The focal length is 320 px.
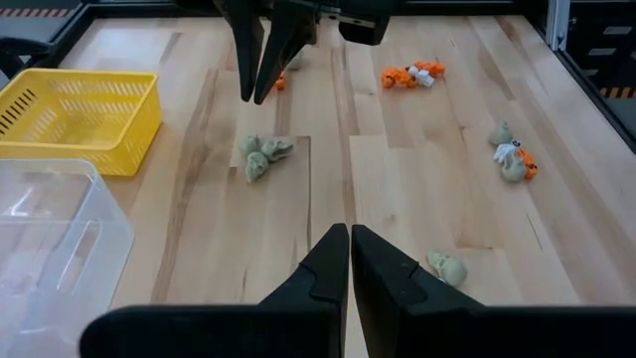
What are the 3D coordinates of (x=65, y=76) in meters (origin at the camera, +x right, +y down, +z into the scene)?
(-0.285, -0.118, 0.354)

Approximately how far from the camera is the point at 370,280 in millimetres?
79

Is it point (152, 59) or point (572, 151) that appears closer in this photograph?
point (572, 151)

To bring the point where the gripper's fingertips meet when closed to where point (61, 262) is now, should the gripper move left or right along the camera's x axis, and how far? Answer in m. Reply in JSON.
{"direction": "left", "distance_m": 0.173}

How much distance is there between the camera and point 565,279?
27.1 cm

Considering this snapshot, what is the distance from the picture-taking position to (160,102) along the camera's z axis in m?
0.406

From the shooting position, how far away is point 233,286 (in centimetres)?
26.9

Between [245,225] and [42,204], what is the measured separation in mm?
206

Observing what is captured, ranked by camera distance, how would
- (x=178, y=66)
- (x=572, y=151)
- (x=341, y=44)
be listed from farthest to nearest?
(x=341, y=44), (x=178, y=66), (x=572, y=151)

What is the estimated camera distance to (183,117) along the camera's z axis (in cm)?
39.0

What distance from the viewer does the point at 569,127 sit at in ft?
1.250

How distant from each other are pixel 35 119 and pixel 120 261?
22.0 cm

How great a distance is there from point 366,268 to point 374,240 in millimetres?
12

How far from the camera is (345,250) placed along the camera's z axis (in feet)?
0.276

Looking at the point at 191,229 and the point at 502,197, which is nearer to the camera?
the point at 191,229

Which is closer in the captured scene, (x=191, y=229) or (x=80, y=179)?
(x=191, y=229)

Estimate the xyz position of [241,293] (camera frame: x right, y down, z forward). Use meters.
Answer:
(-0.065, 0.092, 0.265)

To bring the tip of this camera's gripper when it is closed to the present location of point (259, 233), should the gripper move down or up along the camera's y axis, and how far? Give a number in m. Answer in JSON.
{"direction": "down", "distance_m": 0.028}

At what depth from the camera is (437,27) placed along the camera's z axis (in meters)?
0.516

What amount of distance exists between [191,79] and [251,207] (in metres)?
0.231

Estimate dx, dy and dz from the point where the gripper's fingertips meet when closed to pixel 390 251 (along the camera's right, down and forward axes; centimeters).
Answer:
(0.8, -0.1, -2.6)

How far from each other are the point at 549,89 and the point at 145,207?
509 mm

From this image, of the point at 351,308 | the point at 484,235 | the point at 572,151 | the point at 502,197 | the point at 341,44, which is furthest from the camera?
the point at 341,44

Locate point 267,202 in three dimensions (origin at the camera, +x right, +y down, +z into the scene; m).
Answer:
(-0.052, 0.020, 0.318)

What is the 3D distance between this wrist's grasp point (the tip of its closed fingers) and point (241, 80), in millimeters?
190

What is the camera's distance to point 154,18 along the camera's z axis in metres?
0.533

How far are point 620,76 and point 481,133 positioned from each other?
54.9 cm
